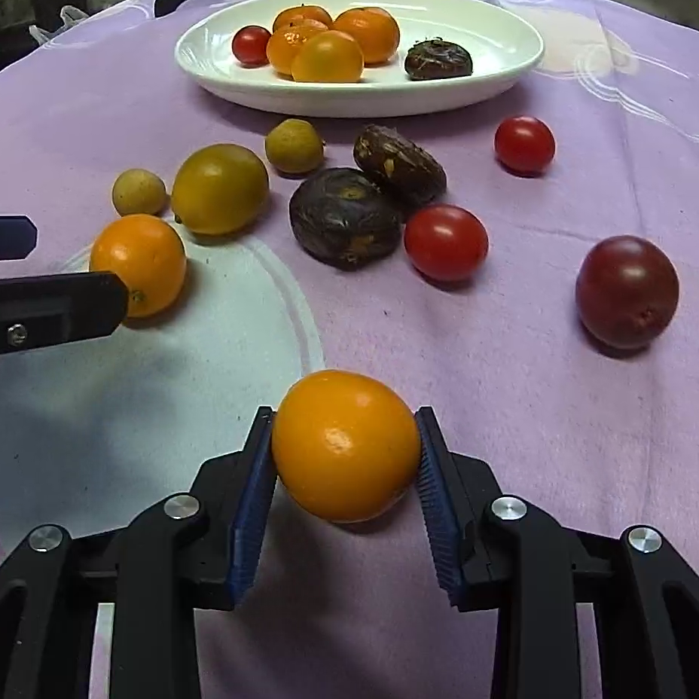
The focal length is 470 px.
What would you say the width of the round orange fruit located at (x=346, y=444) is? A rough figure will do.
Approximately 4 centimeters
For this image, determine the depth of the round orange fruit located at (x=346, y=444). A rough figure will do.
Approximately 10 centimeters
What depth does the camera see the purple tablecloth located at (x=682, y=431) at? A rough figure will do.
Approximately 12 centimeters
